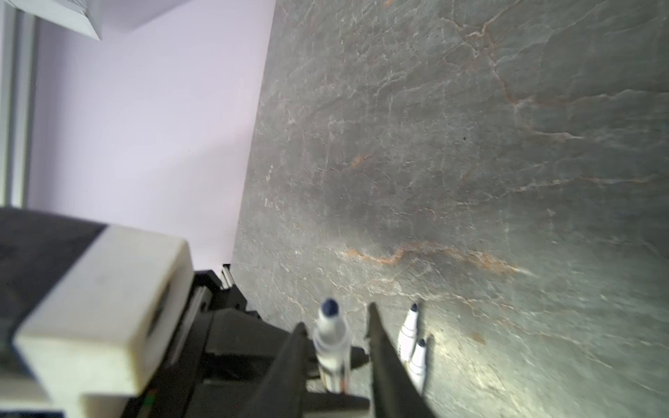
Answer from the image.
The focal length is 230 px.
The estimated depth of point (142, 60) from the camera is 48.1 cm.
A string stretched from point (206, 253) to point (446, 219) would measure 63.6 cm.
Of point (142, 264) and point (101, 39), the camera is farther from point (101, 39).
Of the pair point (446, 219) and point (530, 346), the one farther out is point (446, 219).
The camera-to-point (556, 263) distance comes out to 13.6 cm.
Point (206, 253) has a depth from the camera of 62.9 cm.
